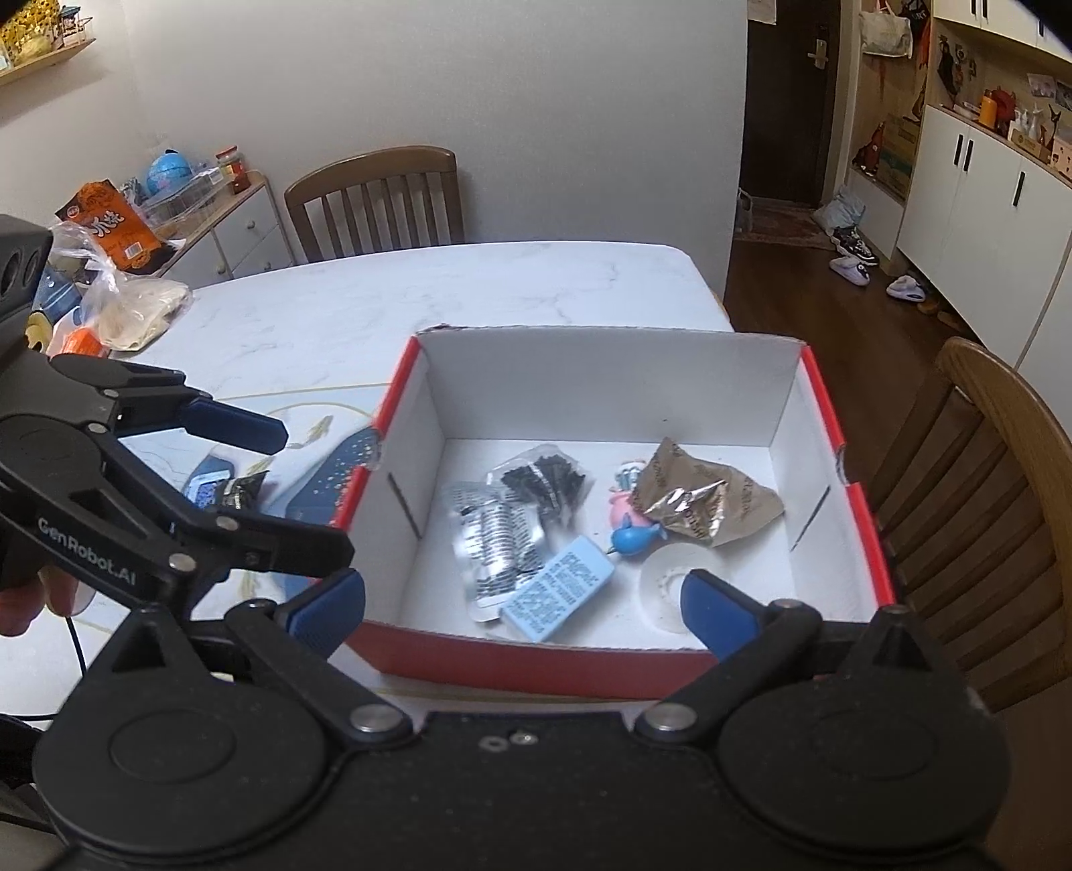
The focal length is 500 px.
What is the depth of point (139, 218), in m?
0.603
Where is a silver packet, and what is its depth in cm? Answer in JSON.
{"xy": [496, 537], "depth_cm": 31.5}
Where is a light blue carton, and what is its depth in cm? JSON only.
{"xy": [560, 590], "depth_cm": 27.3}
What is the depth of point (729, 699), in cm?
6.1
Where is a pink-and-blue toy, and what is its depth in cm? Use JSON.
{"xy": [634, 533], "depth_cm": 29.7}
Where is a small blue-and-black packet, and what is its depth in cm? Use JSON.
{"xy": [222, 486], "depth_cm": 35.5}
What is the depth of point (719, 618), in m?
0.105
